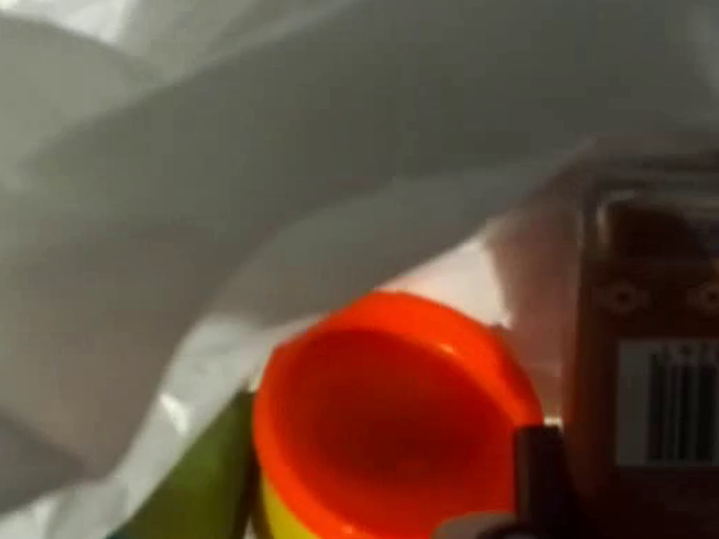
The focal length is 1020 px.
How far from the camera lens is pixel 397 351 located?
19.2 cm

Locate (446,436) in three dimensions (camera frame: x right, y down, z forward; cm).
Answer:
(1.6, 3.2, 19.2)

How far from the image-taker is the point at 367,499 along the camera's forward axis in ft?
0.635

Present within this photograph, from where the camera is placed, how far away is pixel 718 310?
5.13 inches

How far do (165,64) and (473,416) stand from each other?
0.265 ft

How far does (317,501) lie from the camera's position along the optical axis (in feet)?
0.634

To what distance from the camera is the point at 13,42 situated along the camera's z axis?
17.0cm

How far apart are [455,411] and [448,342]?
0.013 m

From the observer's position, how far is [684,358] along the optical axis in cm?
13.1

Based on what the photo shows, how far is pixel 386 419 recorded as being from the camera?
0.195 m

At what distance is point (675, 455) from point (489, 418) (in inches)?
2.35

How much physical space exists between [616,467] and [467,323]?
0.058 m

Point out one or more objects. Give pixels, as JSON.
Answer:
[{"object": "bag", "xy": [35, 218]}]

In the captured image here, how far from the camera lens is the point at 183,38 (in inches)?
6.64

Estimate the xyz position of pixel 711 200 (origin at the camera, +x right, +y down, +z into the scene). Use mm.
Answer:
(47, -9, 132)
